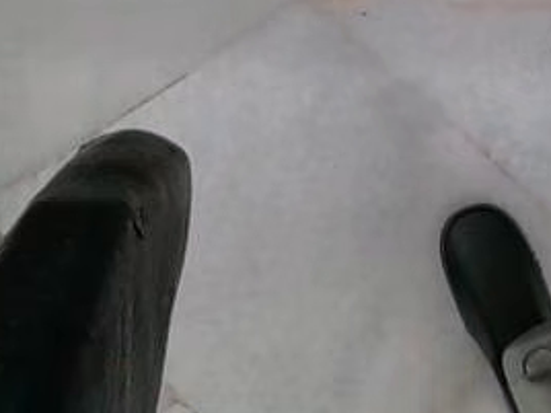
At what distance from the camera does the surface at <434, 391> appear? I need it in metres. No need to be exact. 0.67
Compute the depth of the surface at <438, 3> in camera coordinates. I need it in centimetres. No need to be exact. 64
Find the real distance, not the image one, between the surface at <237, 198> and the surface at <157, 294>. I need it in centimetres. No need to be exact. 59
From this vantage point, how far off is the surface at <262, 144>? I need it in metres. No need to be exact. 0.68
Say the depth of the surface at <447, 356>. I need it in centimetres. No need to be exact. 67
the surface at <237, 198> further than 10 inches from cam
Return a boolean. true
